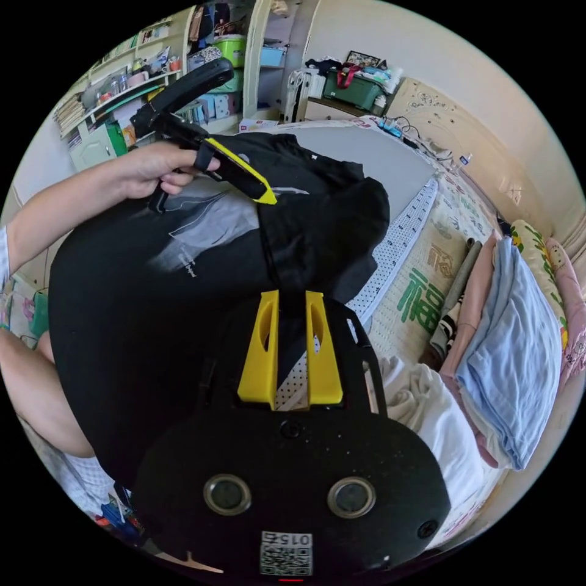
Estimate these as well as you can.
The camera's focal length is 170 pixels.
Of point (425, 261) and point (155, 228), nearest the camera position is point (155, 228).
Between point (278, 270) and point (419, 251), the greater distance from the camera belongs to point (419, 251).
distance from point (155, 228) to point (155, 394) is roughly 28 cm
Point (403, 284) appears at a camera distance of 29 cm.
The camera sees point (390, 242) at a depth of 32 cm.
The distance between the lens and point (155, 394) is 16 cm.
